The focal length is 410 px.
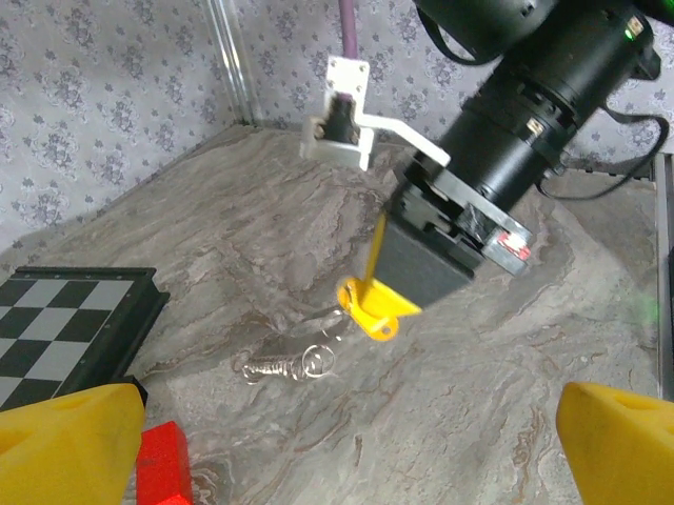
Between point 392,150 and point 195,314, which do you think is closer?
point 195,314

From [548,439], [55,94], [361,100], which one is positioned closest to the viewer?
[361,100]

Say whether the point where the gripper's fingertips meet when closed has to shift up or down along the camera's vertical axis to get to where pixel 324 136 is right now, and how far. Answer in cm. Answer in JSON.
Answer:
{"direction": "up", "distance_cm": 9.5}

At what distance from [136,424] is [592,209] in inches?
21.40

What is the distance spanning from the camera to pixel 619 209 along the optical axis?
49.2cm

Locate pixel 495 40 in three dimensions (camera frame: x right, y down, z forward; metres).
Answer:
(0.070, -0.098, 0.188)

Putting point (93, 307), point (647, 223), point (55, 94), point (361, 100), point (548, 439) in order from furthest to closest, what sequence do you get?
1. point (55, 94)
2. point (647, 223)
3. point (93, 307)
4. point (548, 439)
5. point (361, 100)

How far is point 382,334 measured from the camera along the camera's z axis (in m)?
0.270

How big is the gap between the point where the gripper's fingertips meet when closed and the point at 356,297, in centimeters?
16.8

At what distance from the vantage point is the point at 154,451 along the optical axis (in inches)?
11.91

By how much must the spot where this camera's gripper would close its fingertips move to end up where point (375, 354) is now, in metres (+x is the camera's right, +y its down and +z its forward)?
(0.029, 0.058, 0.288)

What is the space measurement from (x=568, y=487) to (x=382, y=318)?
0.178 m

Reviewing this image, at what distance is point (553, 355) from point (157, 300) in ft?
1.317

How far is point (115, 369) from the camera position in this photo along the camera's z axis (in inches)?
15.29

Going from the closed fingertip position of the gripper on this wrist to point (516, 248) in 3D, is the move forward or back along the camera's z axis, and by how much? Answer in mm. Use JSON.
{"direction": "forward", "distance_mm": 108}

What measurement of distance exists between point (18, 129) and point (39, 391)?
378 mm

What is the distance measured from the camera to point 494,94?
0.210m

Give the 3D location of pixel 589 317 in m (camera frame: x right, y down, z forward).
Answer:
(0.231, 0.060, 0.382)

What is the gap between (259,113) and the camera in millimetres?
887

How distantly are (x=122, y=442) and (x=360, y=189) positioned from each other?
0.526m

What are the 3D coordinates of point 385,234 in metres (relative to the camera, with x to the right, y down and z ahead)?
(0.024, -0.010, 0.223)

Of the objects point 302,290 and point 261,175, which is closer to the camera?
point 302,290

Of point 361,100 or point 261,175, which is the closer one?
point 361,100

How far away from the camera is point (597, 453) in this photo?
0.261 ft

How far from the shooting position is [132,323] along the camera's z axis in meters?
0.412

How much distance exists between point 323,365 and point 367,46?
546 millimetres

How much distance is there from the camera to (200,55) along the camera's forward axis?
76.3cm
